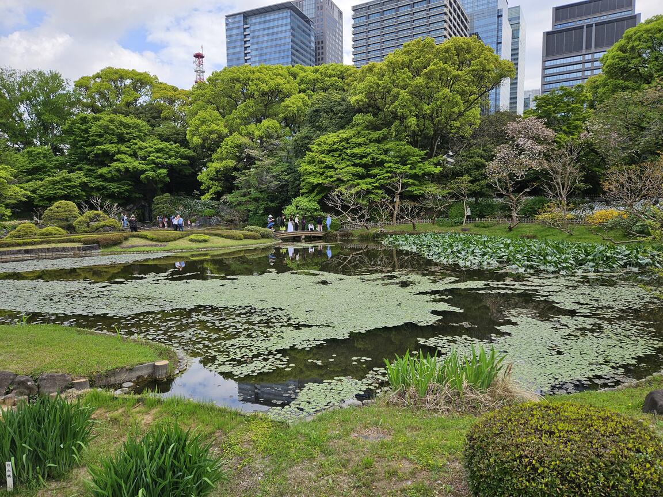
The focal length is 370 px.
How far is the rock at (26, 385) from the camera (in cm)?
402.0
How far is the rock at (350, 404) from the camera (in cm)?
398.0
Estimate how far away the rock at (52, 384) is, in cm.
414.5
